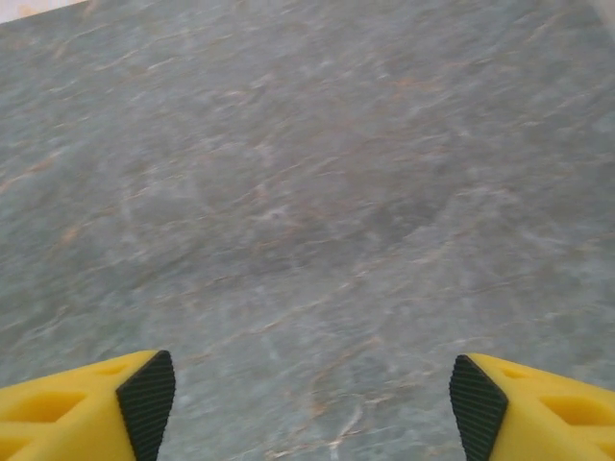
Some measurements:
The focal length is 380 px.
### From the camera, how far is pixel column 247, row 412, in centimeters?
Its depth is about 28.5 centimeters.

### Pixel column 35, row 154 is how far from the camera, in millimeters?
Somewhere near 411 millimeters.

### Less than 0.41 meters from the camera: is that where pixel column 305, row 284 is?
yes

